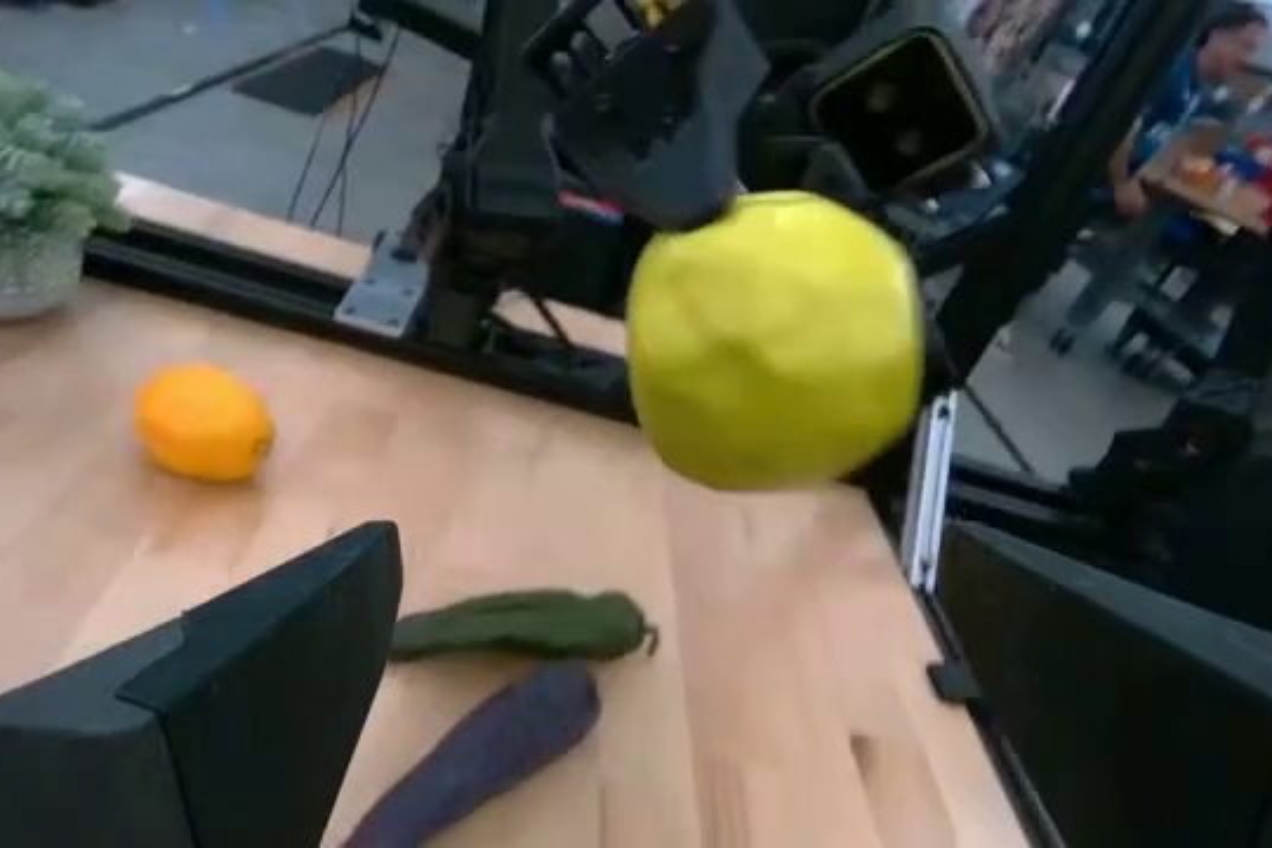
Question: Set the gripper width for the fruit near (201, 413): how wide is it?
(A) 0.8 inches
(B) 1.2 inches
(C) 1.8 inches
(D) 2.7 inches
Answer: D

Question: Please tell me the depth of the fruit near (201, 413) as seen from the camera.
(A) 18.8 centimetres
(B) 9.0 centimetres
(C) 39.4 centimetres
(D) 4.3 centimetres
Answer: C

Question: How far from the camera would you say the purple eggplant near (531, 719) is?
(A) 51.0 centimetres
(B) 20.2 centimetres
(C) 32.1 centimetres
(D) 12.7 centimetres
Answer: C

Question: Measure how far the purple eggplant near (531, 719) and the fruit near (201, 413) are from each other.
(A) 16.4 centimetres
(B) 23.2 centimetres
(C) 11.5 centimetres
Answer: B

